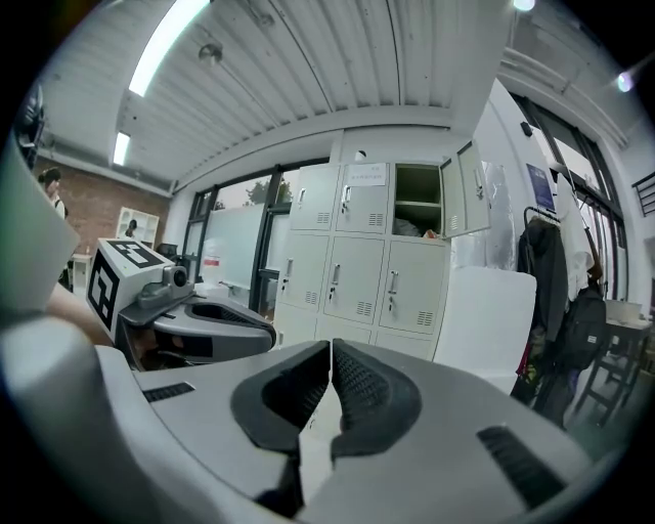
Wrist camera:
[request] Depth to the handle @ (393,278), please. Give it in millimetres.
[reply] 687 millimetres
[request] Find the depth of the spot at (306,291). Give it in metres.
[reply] 0.833 metres
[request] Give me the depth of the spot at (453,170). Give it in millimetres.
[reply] 544 millimetres
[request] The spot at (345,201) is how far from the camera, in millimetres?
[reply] 800 millimetres
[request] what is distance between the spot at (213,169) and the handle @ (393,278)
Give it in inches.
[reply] 133.7 inches
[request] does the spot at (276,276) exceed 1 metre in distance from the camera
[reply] yep
